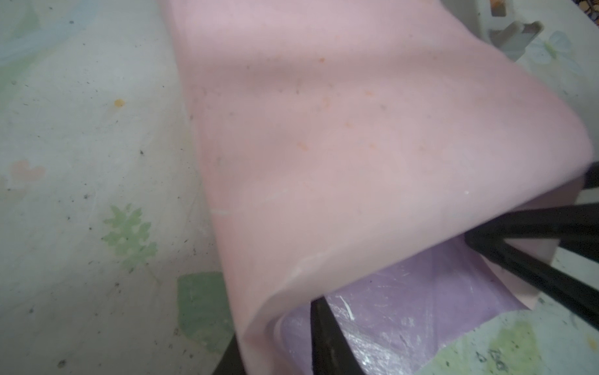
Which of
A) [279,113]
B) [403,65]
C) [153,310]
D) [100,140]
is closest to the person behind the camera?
[279,113]

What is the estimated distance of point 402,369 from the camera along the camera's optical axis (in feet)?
0.41

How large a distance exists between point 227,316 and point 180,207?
0.202ft

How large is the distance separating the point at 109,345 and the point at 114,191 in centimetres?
7.1

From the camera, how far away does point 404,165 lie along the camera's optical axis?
66 millimetres

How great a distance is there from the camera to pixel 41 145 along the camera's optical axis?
0.12 meters

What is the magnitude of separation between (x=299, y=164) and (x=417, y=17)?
3.86 inches

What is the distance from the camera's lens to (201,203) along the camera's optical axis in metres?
0.13

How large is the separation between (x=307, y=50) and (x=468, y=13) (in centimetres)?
25.5

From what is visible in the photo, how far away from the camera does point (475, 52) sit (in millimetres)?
102

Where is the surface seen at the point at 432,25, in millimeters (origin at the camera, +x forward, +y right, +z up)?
(104, 62, 71)

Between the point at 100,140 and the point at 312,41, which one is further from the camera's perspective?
the point at 100,140

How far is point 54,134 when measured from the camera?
12.2 cm

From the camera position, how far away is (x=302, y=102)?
2.70 inches

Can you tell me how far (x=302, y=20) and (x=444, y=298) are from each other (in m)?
0.16

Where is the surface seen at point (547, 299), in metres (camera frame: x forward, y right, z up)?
(0.163, 0.170, -0.072)

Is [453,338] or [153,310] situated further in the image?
[453,338]

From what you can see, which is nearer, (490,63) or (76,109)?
(490,63)

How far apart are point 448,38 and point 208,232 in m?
0.15

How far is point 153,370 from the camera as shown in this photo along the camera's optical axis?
99mm

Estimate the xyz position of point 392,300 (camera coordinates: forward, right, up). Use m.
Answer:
(0.132, 0.053, -0.061)

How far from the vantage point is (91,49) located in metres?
0.15

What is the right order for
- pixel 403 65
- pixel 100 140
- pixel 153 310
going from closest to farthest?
pixel 403 65 → pixel 153 310 → pixel 100 140
